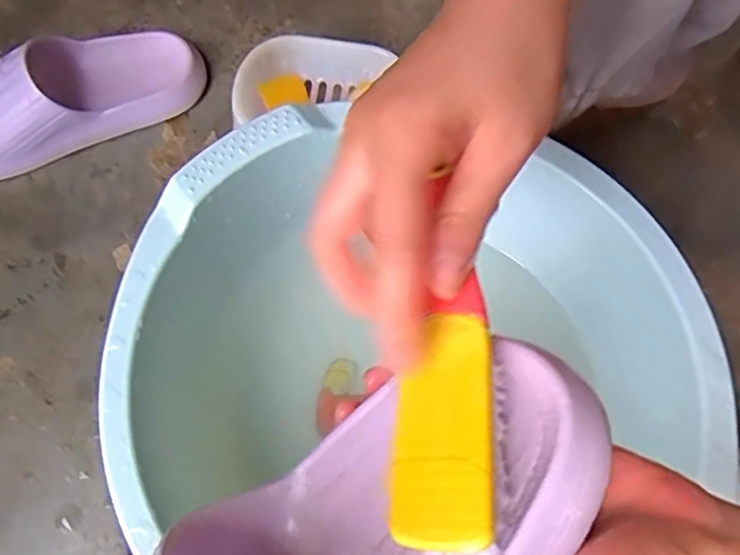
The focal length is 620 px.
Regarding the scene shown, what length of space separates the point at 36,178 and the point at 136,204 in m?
0.109

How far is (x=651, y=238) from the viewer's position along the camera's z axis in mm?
398

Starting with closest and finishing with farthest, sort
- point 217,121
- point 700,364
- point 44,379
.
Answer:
point 700,364
point 44,379
point 217,121

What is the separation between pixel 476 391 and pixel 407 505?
0.046 metres

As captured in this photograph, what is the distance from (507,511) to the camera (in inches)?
8.46

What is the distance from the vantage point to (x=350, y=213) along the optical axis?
0.793ft

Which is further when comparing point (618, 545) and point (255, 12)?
point (255, 12)

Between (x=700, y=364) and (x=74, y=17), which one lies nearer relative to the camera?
(x=700, y=364)

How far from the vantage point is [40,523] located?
0.461 m

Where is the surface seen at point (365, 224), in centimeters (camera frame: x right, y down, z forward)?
(-0.2, -2.1, 24.1)

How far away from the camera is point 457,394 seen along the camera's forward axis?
0.725 feet

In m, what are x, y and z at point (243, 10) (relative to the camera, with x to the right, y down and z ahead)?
(-0.128, -0.270, 0.621)

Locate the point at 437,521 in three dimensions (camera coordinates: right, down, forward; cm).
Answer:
(2.2, 7.9, 20.2)

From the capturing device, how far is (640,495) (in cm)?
23.8

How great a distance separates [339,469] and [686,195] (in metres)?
0.452

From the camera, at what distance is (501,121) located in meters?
0.217

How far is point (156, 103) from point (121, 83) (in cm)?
3.8

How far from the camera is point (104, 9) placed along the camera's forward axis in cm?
62.5

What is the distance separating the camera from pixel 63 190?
554 mm

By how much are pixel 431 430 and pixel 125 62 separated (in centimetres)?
50.6

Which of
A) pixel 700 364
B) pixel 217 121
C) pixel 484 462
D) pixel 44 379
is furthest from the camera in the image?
pixel 217 121

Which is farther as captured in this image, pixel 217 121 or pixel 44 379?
pixel 217 121

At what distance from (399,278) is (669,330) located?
0.265 m
